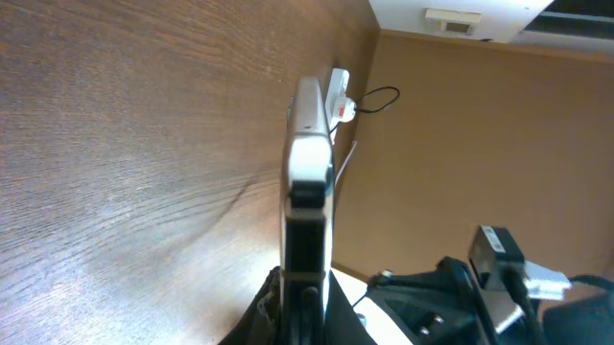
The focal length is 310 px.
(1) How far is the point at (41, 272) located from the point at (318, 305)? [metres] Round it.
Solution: About 0.23 metres.
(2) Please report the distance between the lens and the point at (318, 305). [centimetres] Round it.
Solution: About 6 centimetres.
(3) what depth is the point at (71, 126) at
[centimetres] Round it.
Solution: About 20 centimetres.
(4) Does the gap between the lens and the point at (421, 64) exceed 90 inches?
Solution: No.
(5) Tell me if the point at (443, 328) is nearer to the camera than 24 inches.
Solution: Yes.
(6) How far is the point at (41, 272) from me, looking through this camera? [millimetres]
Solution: About 206 millimetres.
